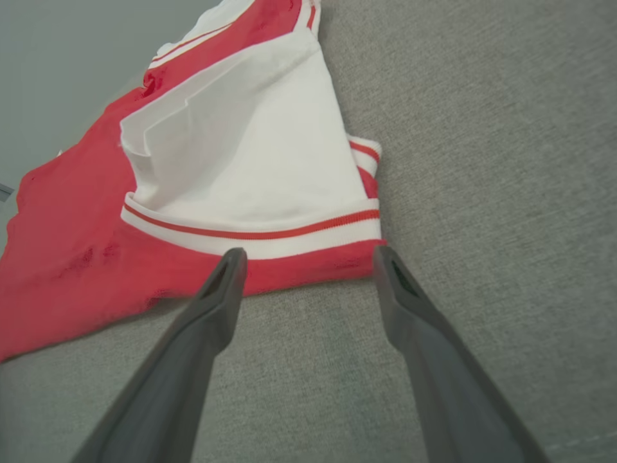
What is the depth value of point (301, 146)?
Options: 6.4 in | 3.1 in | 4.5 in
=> 6.4 in
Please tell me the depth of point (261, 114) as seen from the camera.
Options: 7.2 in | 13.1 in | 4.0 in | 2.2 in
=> 7.2 in
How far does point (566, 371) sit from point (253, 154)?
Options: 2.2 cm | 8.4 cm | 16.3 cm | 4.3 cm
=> 16.3 cm
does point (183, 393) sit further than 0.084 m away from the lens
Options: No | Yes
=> No
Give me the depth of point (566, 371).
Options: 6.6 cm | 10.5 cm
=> 10.5 cm
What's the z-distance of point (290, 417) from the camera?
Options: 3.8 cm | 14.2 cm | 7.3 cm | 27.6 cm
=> 14.2 cm
